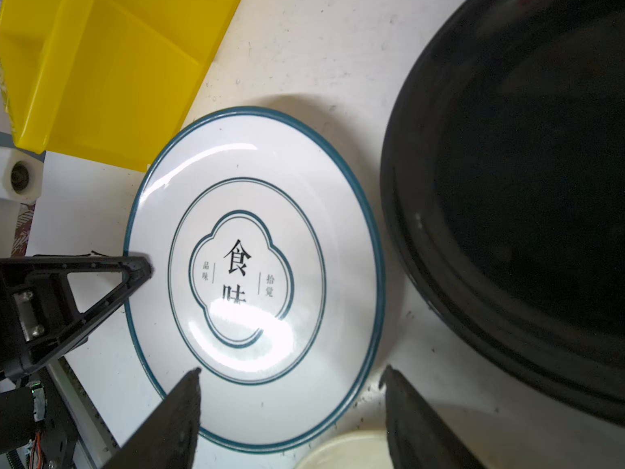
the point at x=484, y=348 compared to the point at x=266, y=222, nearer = The point at x=484, y=348
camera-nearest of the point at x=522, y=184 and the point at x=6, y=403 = The point at x=522, y=184
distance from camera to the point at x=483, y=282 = 11.0 cm
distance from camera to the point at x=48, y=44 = 14.6 cm
